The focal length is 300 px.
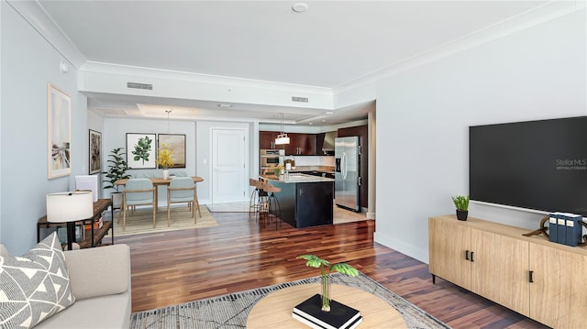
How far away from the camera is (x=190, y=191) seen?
6.19m

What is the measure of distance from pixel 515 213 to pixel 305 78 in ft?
10.9

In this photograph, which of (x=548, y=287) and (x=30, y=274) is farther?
(x=548, y=287)

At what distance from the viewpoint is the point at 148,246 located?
14.5ft

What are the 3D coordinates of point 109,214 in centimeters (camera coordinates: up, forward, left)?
(-115, 676, 420)

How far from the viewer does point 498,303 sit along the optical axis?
8.24 ft

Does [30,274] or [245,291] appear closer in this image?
[30,274]

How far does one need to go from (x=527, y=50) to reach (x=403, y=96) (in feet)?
5.01

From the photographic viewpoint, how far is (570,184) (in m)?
2.32

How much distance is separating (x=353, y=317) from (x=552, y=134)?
226 cm

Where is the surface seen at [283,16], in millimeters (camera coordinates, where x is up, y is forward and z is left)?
(1347, 2697, 88)

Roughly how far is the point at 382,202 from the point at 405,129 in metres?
1.20

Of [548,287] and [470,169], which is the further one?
[470,169]

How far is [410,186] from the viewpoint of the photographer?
13.1 ft

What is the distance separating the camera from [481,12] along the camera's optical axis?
2.62 meters

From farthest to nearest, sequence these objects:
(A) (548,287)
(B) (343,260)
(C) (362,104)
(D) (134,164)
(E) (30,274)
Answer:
1. (D) (134,164)
2. (C) (362,104)
3. (B) (343,260)
4. (A) (548,287)
5. (E) (30,274)

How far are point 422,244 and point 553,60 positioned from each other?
2.39 metres

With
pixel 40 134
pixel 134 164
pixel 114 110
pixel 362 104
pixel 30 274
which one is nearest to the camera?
pixel 30 274

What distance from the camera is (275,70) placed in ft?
14.2

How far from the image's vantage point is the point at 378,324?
1.61 m

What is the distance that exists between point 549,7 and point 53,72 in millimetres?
4720

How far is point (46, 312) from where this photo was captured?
5.11ft

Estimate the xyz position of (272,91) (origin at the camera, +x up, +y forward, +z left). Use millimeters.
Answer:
(1274, 5133, 358)
